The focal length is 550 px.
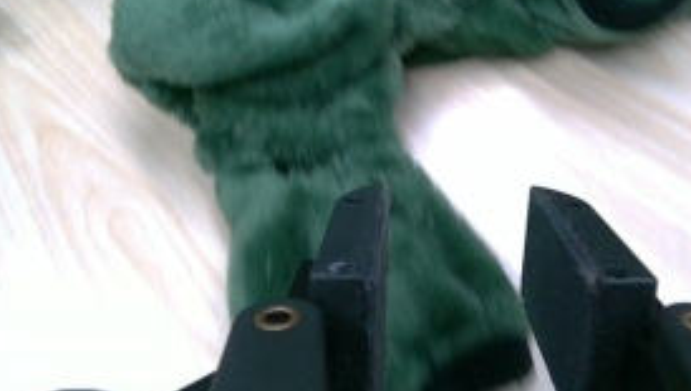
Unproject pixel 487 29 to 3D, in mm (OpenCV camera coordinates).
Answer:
(48, -56, 181)

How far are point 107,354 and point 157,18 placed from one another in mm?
98

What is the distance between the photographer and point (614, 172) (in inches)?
6.39

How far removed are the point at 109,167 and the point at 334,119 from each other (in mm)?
85

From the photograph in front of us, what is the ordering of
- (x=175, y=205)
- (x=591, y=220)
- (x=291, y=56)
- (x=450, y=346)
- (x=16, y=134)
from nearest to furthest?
(x=591, y=220) → (x=450, y=346) → (x=291, y=56) → (x=175, y=205) → (x=16, y=134)

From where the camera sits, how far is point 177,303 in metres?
0.17

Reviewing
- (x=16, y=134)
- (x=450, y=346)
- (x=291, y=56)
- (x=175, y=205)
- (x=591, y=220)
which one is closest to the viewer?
(x=591, y=220)

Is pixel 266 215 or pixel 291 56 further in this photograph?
pixel 291 56

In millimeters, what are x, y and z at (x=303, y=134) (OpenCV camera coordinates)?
(-12, -18, 161)

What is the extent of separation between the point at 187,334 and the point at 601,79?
155mm

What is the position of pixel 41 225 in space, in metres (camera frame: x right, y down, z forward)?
(-0.098, 0.010, 0.188)

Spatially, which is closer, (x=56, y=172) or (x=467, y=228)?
(x=467, y=228)

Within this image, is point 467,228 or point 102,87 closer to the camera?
point 467,228

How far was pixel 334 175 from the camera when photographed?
6.15 inches

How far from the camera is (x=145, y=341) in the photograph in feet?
0.53

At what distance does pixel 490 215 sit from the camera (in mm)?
163

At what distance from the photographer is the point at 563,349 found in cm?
7.6

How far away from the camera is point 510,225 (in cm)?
16.0

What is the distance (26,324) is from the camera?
0.17 m

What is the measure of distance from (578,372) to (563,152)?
0.365 feet

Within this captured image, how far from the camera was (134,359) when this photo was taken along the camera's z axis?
0.16 metres

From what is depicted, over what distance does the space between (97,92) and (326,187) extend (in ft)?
0.37
